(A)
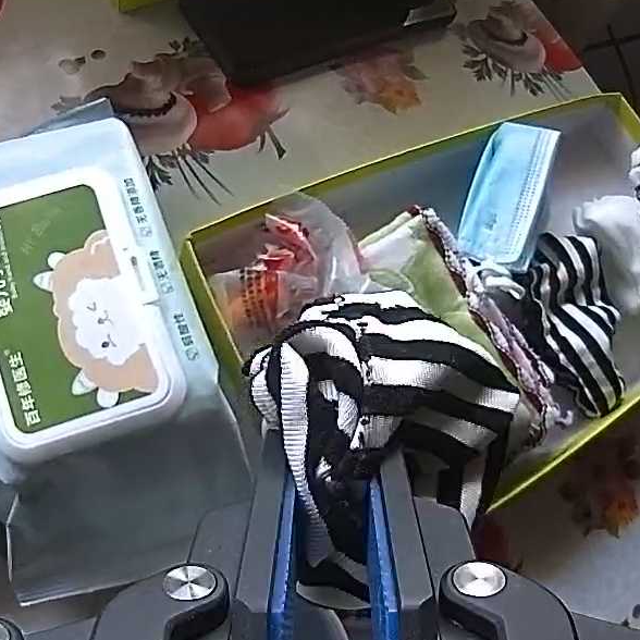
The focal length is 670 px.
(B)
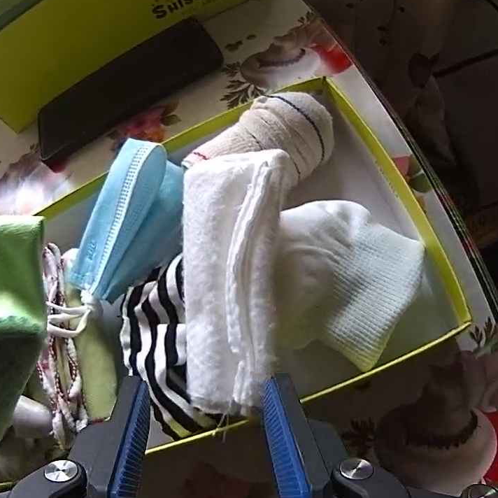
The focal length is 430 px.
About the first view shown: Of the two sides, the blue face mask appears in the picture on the right.
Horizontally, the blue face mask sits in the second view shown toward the left.
